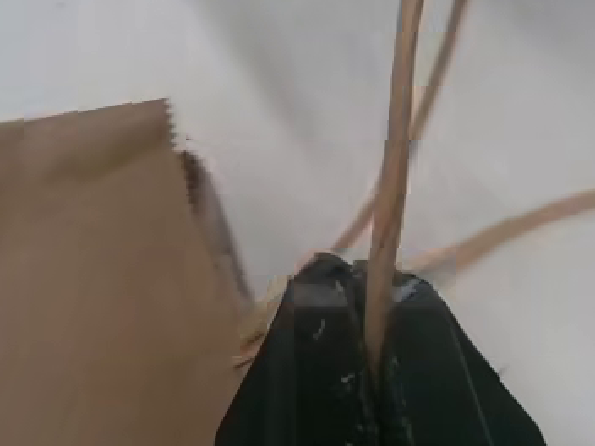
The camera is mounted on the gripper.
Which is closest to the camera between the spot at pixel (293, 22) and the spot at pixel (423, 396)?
the spot at pixel (423, 396)
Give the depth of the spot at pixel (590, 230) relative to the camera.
roughly 13.3 centimetres
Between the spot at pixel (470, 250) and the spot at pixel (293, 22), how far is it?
roughly 9.1 centimetres
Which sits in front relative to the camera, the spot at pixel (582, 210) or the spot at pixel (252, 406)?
the spot at pixel (252, 406)
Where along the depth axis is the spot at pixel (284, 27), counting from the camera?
roughly 19.2 centimetres
